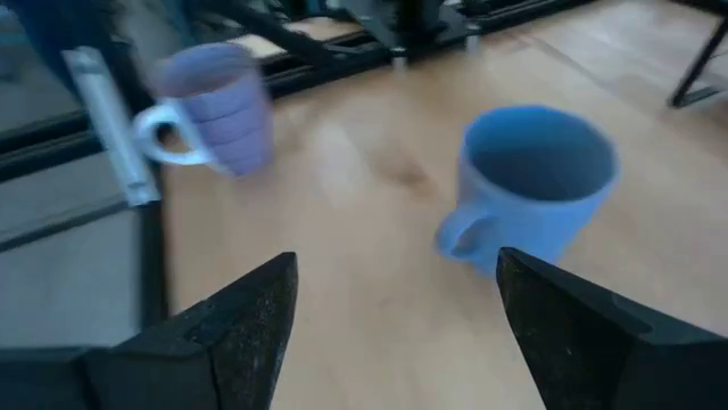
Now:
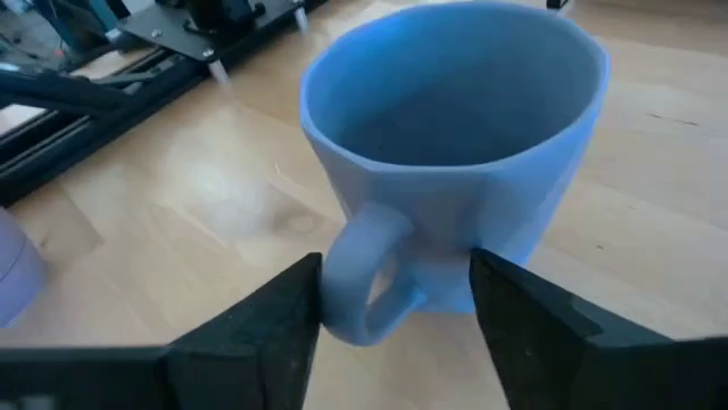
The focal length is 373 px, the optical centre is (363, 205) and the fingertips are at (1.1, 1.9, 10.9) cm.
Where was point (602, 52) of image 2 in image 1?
[619, 164]
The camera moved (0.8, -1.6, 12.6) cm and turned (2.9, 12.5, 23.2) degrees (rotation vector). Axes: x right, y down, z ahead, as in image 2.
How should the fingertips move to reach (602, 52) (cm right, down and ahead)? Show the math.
Match in image 1: (619, 164)
Lens distortion: small
Corrected for the turn = (619, 164) rotated by (-2.9, -12.5, -23.2) degrees = (486, 115)
Shift in x = 486 - 602 = -116 px
Pixels from centre = 486 - 363 = 123 px
Depth = (focal length · move right - pixels from centre · move ahead) / shift = (373 · 0.8 - 123 · 12.6) / (-116) = (298.4 - 1549.8) / (-116) = -1251.4 / (-116) = 10.8 cm
Right of the camera = (x - centre x) · depth / focal length = (602 - 363) · 10.8 / 373 = 6.9 cm
Down from the camera = (y - centre y) · depth / focal length = (52 - 205) · 10.8 / 373 = -4.4 cm
Offset = (right, down, depth) - fingertips = (6.9, -4.4, 10.8) - (1.1, 1.9, 10.9) = (5.8, -6.3, -0.1) cm
Between the fingers? no
